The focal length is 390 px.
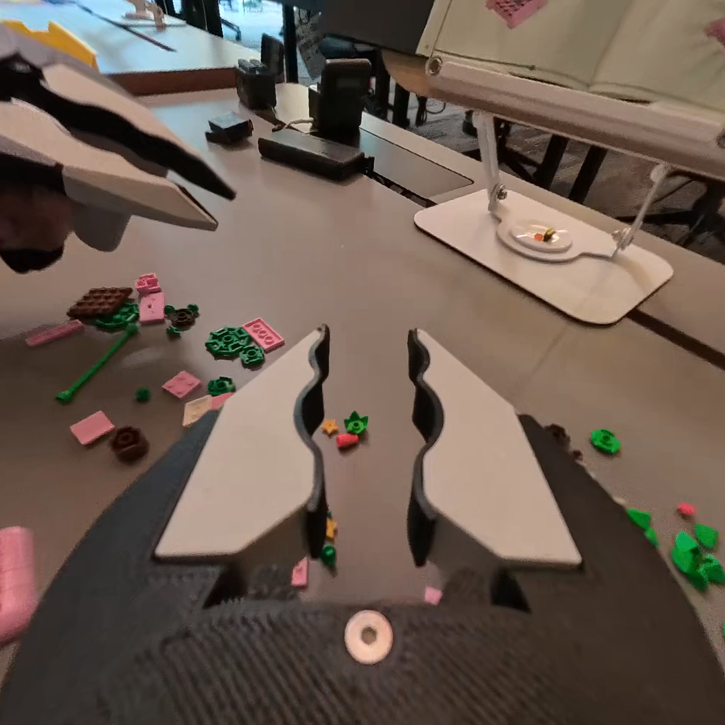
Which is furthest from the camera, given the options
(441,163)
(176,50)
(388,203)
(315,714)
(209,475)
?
(176,50)

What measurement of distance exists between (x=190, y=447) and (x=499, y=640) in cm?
6.6

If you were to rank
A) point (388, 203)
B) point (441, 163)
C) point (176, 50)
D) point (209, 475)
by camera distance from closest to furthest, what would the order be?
point (209, 475) < point (388, 203) < point (441, 163) < point (176, 50)

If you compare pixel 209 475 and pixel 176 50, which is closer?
pixel 209 475

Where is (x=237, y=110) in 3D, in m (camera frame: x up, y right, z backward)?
(0.409, -0.202, -0.647)

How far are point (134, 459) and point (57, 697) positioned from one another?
0.183m

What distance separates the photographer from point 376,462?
217mm

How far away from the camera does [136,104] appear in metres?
0.213

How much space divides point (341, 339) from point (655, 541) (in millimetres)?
214

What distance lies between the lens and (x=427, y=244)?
388 mm

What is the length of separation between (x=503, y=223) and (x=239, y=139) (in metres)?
0.385

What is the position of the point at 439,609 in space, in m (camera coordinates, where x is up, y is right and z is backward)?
(-0.034, 0.010, -0.052)

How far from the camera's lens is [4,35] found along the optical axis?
19.4cm

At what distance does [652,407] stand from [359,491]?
0.672 ft

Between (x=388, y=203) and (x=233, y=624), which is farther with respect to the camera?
(x=388, y=203)

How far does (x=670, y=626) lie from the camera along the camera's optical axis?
0.174 feet

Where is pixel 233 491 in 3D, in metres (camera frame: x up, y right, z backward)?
(-0.024, -0.024, -0.074)

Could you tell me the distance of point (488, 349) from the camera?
287 mm

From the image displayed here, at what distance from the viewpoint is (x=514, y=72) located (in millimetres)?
265

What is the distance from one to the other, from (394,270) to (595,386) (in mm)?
185

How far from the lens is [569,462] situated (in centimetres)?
7.9

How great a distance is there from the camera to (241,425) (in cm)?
8.9
